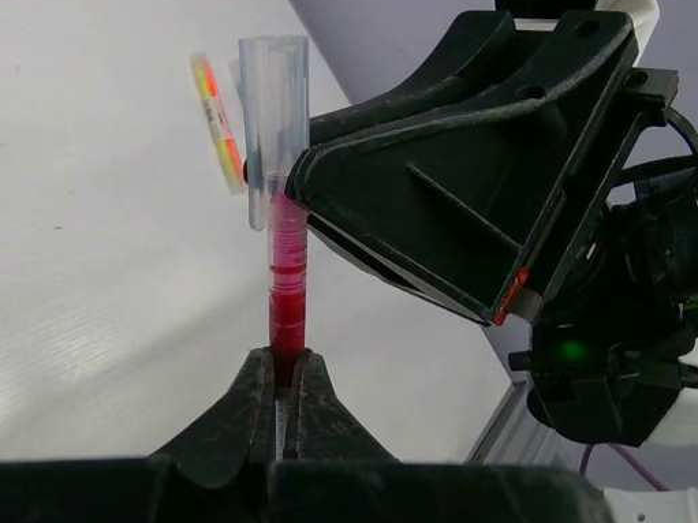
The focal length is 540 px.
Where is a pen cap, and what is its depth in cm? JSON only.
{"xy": [272, 60], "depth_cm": 11.2}
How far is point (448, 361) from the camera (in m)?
0.64
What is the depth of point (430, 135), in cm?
14.4
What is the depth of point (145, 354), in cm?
38.3
